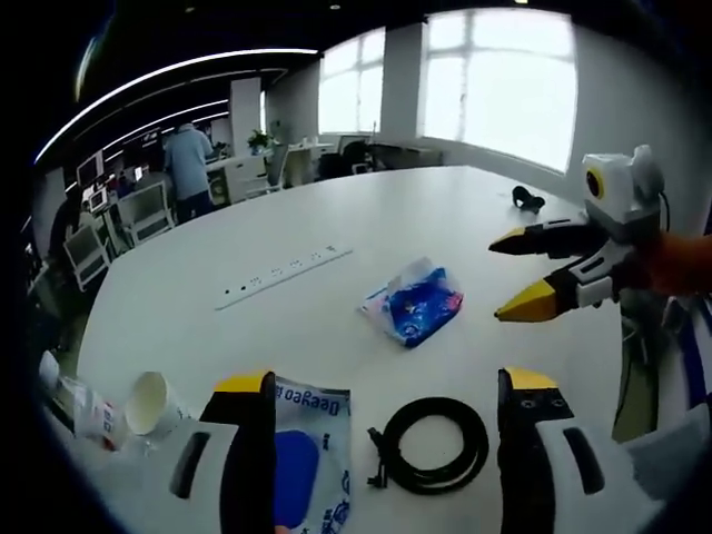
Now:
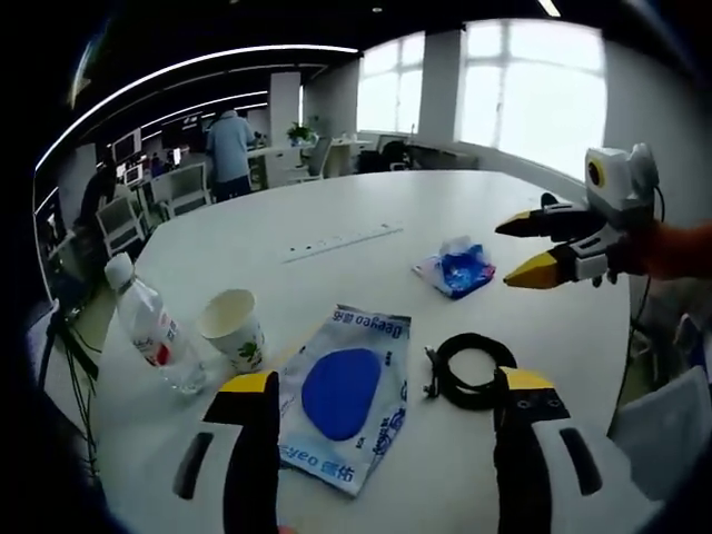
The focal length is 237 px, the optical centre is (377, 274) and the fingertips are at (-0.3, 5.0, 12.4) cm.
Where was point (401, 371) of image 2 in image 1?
[341, 457]
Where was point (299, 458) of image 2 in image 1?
out of view
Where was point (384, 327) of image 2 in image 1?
[318, 404]
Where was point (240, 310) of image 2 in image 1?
[157, 402]
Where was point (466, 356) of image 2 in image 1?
[423, 429]
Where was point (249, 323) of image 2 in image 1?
[168, 413]
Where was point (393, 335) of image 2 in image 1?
[330, 412]
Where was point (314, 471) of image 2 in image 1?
out of view
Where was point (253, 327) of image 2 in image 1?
[172, 417]
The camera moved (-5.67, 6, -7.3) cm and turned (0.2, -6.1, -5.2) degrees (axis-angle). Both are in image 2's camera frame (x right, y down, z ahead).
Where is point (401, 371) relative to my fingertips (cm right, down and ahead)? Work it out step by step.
In image 1: (341, 457)
Lens distortion: too large to triangulate
Depth by eye: about 24.4 cm
Right of the camera: about 2.6 cm
Down from the camera: about 10.6 cm
Offset = (right, down, depth) - fingertips = (2.6, 10.6, 24.4) - (-0.3, 5.0, 12.4) = (2.9, 5.6, 12.0) cm
Would the fingertips close on that exact spot? no
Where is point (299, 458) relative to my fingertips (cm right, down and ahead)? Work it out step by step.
In image 1: out of view, so can't triangulate
Depth by eye: about 14.5 cm
Right of the camera: about -6.6 cm
Down from the camera: about 15.5 cm
Offset = (right, down, depth) - fingertips = (-6.6, 15.5, 14.5) - (-0.3, 5.0, 12.4) = (-6.3, 10.5, 2.1) cm
Would the fingertips close on that exact spot? no
